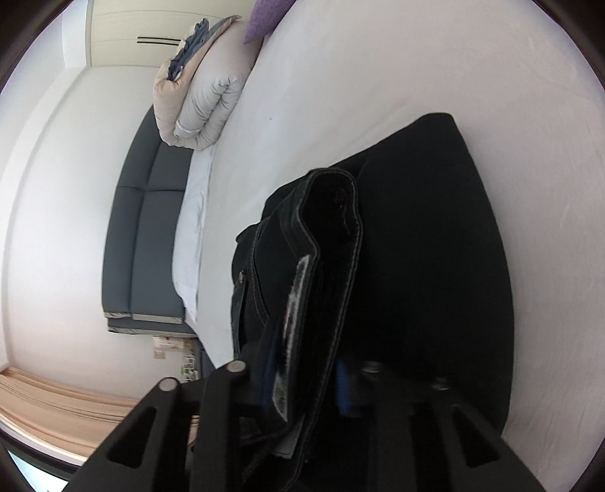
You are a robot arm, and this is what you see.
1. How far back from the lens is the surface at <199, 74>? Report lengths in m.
~0.739 m.
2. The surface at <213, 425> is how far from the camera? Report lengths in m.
~0.052 m.
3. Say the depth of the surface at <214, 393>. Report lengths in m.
~0.067 m.
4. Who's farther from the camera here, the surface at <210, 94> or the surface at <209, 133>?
The surface at <209, 133>.
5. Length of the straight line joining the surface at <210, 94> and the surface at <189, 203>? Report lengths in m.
~0.748 m.
